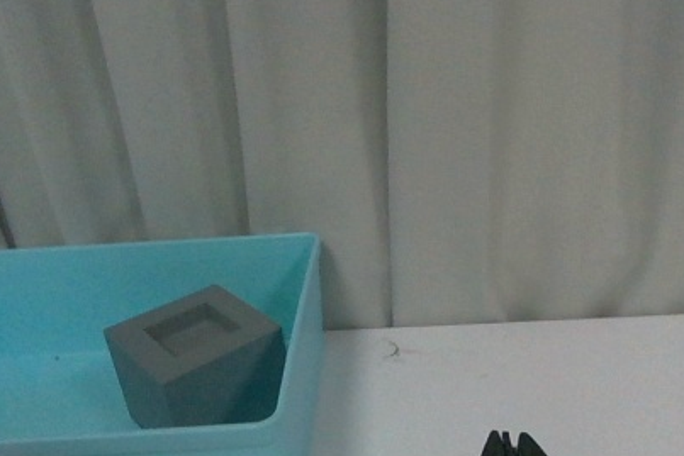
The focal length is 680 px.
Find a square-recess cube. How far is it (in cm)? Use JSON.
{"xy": [199, 361], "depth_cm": 43.4}
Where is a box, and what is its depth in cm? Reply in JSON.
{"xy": [7, 405], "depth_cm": 53.0}
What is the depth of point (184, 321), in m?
0.49
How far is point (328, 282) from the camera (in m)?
0.59
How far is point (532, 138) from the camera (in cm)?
52.0
